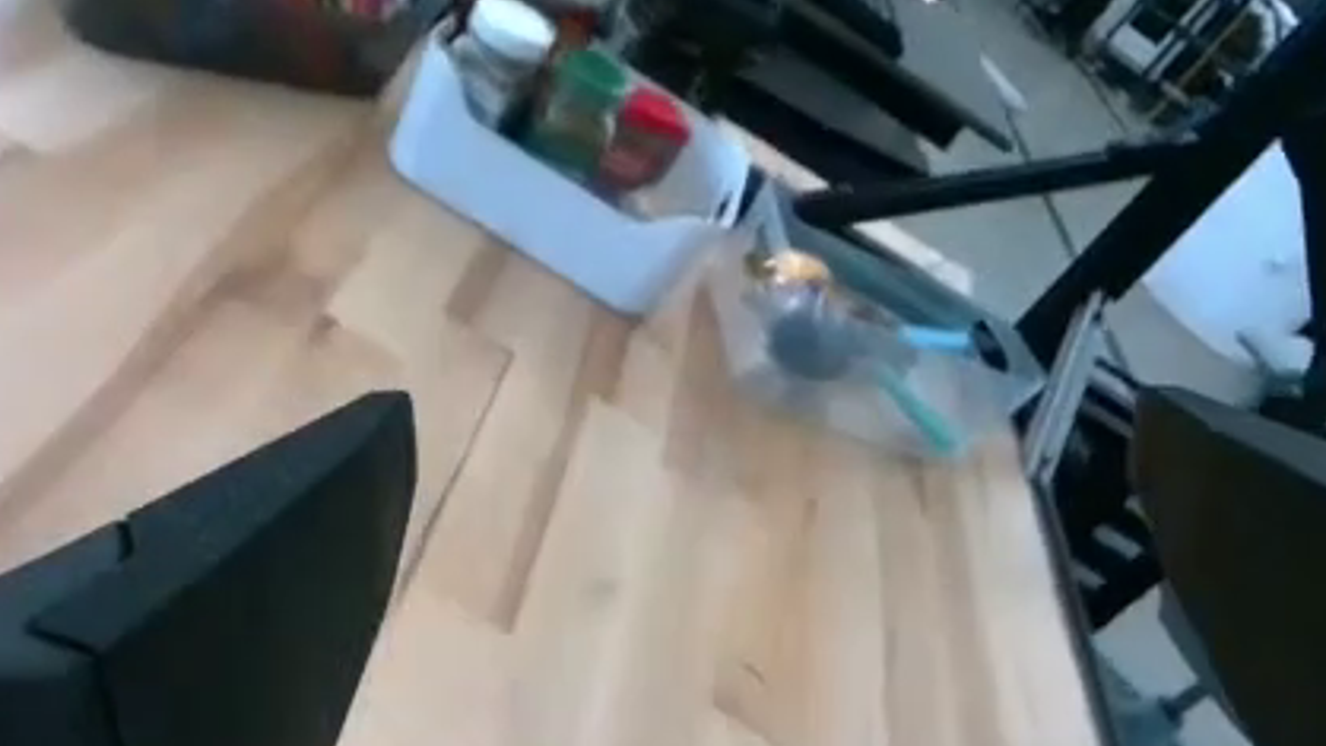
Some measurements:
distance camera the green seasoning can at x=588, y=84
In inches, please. The camera is separated from the green seasoning can at x=588, y=84 by 21.5 inches.
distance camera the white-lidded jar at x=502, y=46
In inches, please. The camera is separated from the white-lidded jar at x=502, y=46 by 21.3 inches.
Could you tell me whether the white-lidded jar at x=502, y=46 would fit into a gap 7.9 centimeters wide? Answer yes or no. Yes.
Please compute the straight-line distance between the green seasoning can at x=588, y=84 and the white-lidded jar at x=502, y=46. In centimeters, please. The vector from the green seasoning can at x=588, y=84 to the white-lidded jar at x=502, y=46 has a length of 4.9 centimeters.
